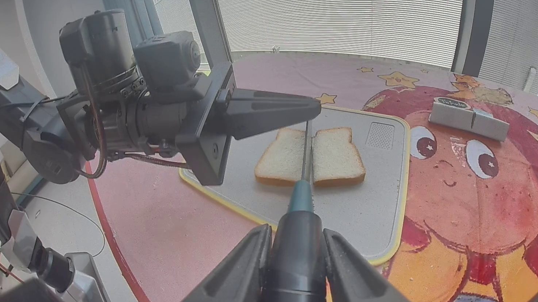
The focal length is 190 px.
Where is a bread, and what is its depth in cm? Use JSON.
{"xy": [338, 166], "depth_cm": 17.9}
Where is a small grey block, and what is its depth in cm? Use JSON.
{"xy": [447, 115], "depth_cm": 21.3}
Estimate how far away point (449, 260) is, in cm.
10.5
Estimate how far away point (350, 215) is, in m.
0.150
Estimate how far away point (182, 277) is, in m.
0.123
